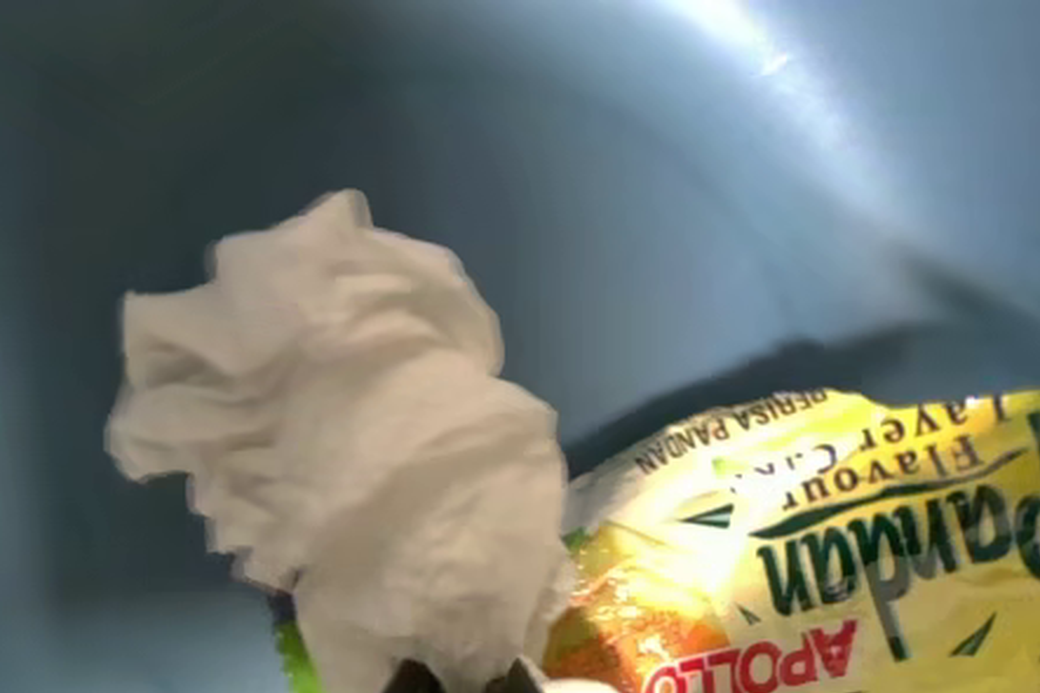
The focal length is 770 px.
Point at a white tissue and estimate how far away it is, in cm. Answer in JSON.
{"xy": [315, 395], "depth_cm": 10.5}
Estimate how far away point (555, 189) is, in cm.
12.1
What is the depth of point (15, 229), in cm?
10.6
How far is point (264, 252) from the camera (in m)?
0.109
